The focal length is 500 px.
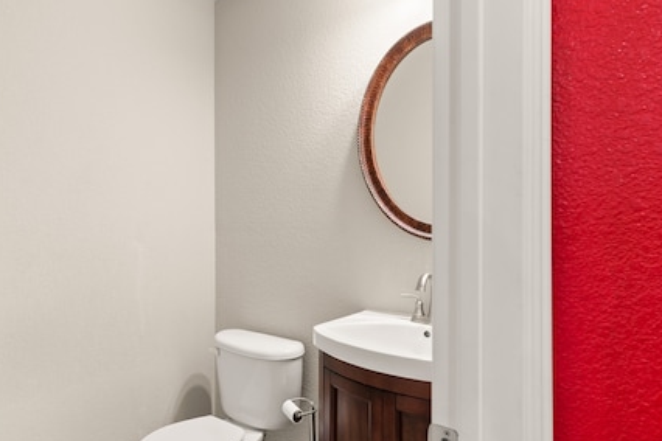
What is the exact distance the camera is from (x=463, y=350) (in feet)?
2.40

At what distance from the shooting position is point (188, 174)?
229 centimetres

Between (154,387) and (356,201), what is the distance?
3.89 feet

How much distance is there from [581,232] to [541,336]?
0.15 m

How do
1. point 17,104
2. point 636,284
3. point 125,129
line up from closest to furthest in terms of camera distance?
point 636,284 → point 17,104 → point 125,129

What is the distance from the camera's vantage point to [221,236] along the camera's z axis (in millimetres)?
2395

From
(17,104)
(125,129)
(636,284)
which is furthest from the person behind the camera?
(125,129)

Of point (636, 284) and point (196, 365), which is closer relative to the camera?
point (636, 284)

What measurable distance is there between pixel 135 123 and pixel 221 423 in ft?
4.17

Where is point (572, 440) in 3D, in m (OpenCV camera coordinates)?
(0.33, 0.30, 0.74)

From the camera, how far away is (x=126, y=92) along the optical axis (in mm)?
2015

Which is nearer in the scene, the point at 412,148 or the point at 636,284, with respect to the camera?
the point at 636,284

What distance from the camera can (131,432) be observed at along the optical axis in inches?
79.7

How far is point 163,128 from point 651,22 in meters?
1.88

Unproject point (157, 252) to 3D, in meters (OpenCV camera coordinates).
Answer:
(-0.76, 0.14, 2.14)

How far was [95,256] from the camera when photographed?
1.90m

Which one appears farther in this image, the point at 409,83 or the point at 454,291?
the point at 409,83

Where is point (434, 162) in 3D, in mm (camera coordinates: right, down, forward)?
(153, -88, 783)

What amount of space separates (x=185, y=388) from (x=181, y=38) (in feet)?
5.30

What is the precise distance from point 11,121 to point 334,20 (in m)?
1.26

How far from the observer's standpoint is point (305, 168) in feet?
6.92

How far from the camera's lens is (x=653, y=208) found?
0.69m

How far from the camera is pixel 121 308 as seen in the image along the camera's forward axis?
1992 mm
